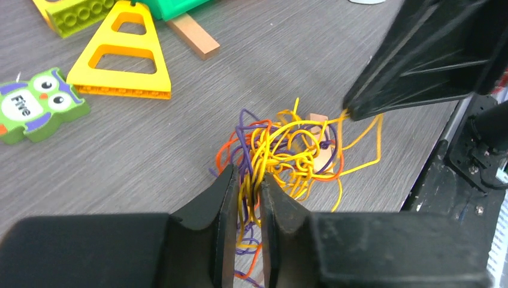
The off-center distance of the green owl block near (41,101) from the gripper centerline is 18.4 centimeters left.
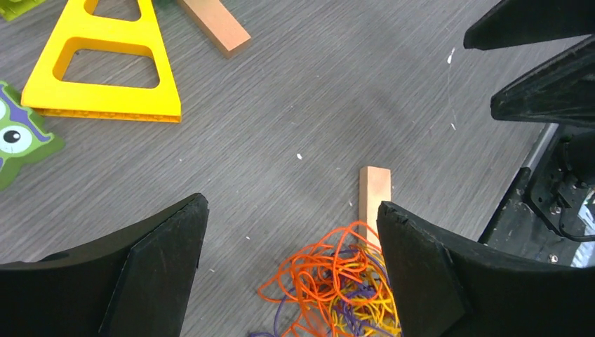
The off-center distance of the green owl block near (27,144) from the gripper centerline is 16.2 centimeters left.
